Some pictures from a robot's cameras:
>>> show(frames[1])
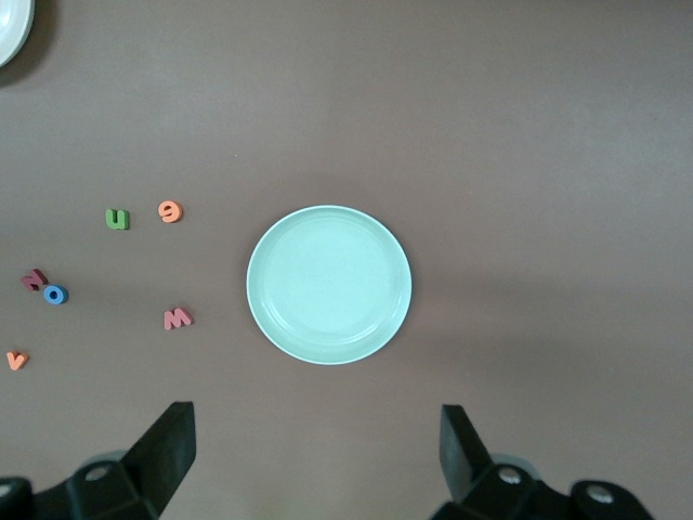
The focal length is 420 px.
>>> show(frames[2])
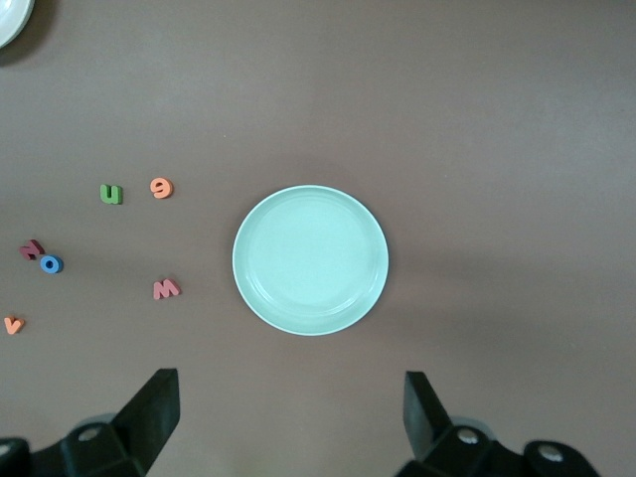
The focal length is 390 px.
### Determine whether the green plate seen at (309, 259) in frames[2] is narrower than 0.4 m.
yes

